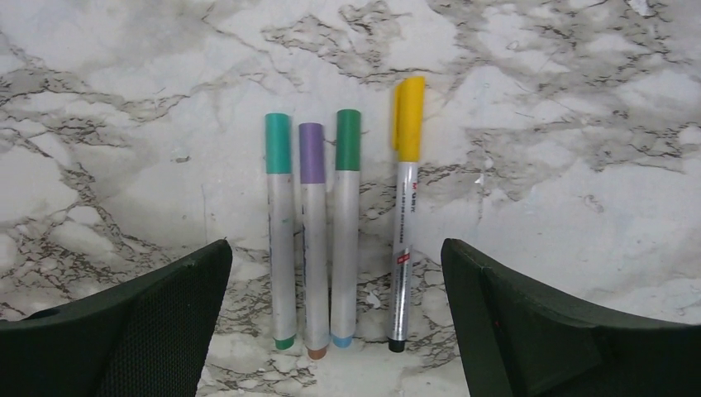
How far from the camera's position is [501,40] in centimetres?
18.3

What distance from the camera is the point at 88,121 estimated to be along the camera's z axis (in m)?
0.19

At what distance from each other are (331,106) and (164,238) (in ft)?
0.38

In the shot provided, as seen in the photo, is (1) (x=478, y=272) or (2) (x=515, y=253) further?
(2) (x=515, y=253)

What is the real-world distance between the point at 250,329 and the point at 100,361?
132 mm

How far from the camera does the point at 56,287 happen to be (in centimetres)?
19.7

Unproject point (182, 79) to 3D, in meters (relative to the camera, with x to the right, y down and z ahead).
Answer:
(-0.090, -0.065, 0.187)

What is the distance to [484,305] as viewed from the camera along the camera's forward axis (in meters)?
0.10

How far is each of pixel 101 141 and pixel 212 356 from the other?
0.13 meters

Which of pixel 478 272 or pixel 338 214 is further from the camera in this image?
pixel 338 214

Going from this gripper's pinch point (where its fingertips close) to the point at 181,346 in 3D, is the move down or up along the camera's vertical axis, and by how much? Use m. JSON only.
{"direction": "down", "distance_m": 0.023}

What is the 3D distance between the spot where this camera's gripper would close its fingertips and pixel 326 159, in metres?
0.06

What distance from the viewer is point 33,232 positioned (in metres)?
0.20

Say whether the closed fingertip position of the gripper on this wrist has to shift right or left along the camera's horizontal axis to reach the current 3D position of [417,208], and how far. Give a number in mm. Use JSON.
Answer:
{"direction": "right", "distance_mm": 41}

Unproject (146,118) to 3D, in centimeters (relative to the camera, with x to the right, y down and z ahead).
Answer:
(-11.0, -4.5, 18.9)

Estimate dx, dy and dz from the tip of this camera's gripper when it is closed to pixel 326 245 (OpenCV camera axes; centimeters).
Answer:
(-0.7, 0.4, 4.0)

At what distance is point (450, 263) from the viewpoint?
138mm

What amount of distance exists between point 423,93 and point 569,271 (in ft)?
0.41

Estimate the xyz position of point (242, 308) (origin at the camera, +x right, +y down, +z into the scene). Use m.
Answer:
(-0.061, 0.058, 0.196)

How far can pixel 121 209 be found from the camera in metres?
0.19

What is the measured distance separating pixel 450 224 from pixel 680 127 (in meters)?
0.13

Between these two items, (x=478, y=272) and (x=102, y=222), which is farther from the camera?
(x=102, y=222)

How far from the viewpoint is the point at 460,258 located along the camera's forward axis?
0.13 metres

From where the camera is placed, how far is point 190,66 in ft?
0.61

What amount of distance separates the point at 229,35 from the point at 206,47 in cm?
1.4
